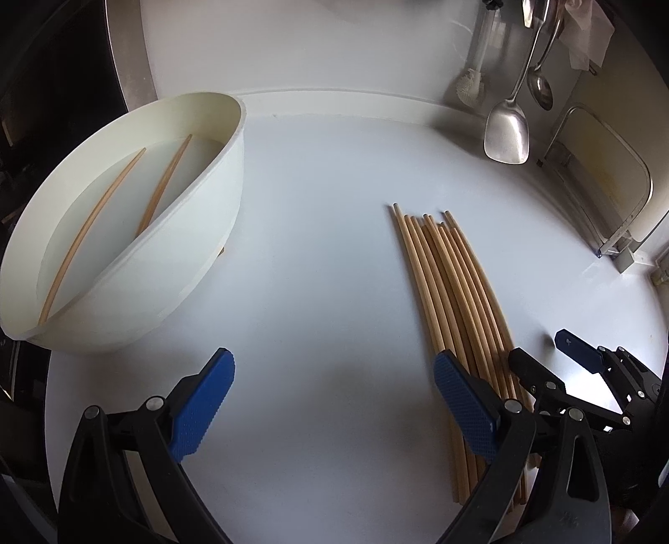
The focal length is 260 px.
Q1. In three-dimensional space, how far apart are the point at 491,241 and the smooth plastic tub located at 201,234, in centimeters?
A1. 24 centimetres.

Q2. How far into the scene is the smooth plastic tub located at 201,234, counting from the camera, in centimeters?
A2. 13 centimetres.

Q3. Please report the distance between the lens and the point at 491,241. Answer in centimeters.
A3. 21 centimetres.

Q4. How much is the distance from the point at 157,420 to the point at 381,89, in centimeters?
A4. 41 centimetres.

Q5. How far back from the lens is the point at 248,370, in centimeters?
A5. 14 centimetres.

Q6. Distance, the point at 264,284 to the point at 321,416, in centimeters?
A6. 9 centimetres.

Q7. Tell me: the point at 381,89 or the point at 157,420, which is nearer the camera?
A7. The point at 157,420.

